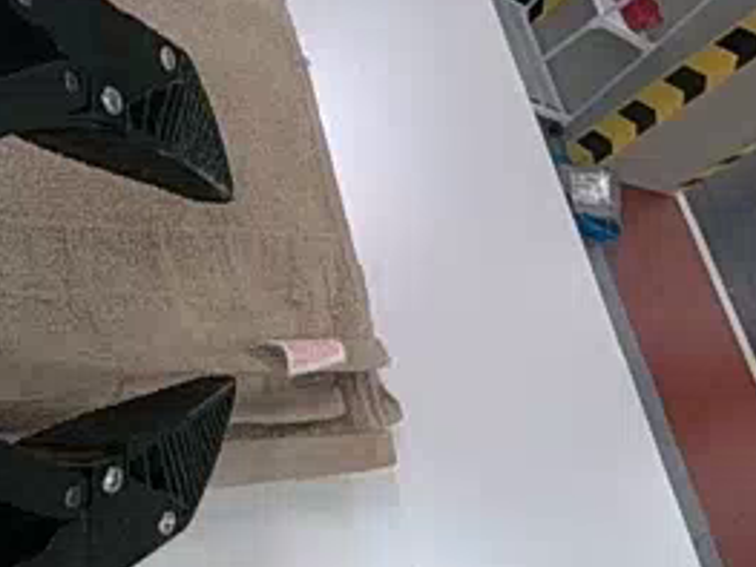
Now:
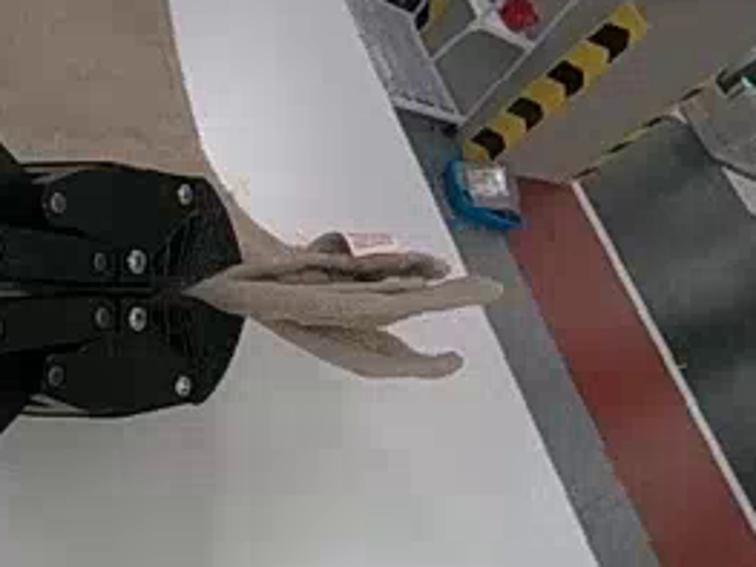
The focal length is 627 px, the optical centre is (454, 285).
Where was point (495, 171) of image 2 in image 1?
[600, 176]
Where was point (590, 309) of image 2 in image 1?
[685, 328]
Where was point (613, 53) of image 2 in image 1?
[742, 60]
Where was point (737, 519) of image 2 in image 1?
out of view
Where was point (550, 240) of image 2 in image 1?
[649, 251]
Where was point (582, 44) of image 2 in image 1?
[708, 49]
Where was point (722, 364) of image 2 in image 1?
out of view
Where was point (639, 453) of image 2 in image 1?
[725, 487]
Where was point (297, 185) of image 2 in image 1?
[441, 221]
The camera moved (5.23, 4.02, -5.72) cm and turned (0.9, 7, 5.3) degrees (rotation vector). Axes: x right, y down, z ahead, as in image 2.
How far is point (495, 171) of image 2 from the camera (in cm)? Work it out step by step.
Same point in image 1: (600, 176)
Lens distortion: small
Corrected for the turn = (600, 176) rotated by (-0.9, -7, -5.3) degrees = (511, 179)
Parallax in x = 511 - 495 = 16 px
Pixels from centre = 511 - 454 = 57 px
Depth = (focal length * move right - pixels from centre * move ahead) / parallax = (627 * 5.23 - 57 * (-5.72)) / 16 = (3279.21 - (-326.04)) / 16 = 3605.25 / 16 = 225.3 cm
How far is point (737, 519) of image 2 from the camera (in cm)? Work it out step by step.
Same point in image 1: out of view, so can't triangulate
Estimated depth ~ 256.5 cm
